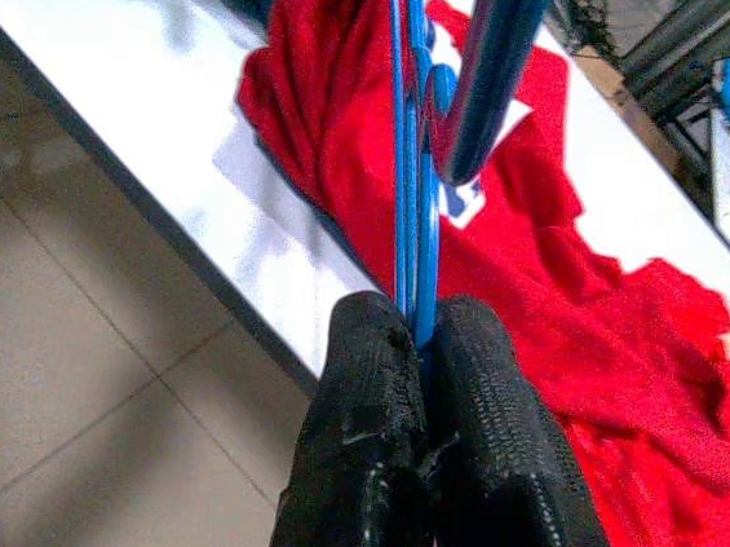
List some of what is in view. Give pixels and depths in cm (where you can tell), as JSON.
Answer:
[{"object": "red garment", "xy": [545, 276]}, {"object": "white table", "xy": [198, 122], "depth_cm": 25.7}, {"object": "hanger", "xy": [415, 198]}]

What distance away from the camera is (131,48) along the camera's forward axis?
0.837 ft

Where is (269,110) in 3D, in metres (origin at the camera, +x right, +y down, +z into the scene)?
(-0.049, -0.083, 0.268)

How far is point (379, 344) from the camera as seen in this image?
7.2 centimetres

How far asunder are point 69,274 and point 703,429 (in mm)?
960

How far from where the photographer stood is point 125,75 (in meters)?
0.24

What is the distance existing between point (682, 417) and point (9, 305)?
0.94 meters

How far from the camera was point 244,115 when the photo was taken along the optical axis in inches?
10.92

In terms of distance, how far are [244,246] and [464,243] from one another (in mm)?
102

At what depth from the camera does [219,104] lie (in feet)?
0.89

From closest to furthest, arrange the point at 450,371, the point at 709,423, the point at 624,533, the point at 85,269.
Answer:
the point at 450,371, the point at 624,533, the point at 709,423, the point at 85,269

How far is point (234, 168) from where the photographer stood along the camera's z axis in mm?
256

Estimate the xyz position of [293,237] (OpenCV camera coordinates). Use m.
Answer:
(-0.035, -0.017, 0.258)

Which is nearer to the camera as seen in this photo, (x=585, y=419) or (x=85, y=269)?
(x=585, y=419)

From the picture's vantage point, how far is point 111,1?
0.858ft

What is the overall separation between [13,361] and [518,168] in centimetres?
83.0

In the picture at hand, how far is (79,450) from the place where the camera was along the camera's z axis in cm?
81.5

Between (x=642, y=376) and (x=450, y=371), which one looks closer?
(x=450, y=371)
